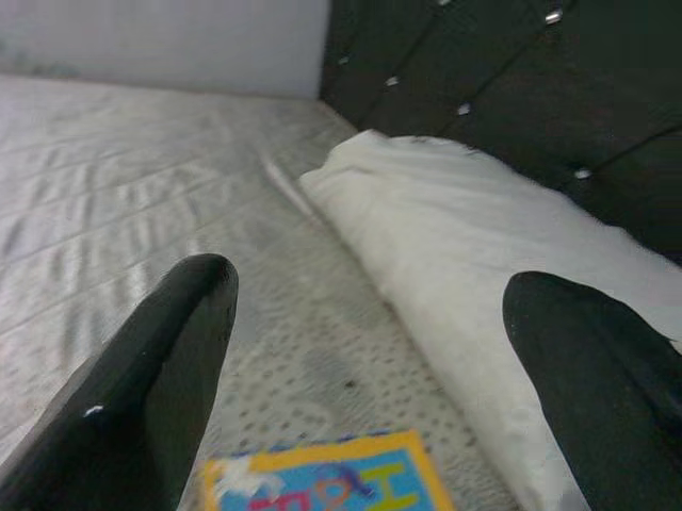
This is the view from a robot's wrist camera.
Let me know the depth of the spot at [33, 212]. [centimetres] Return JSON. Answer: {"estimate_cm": 56.8}
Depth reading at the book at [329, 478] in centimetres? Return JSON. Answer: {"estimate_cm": 34.2}
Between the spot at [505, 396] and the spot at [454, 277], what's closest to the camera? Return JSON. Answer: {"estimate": "spot at [505, 396]"}
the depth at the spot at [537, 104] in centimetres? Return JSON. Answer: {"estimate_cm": 68.8}
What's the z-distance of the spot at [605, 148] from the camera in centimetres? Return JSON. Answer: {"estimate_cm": 60.1}
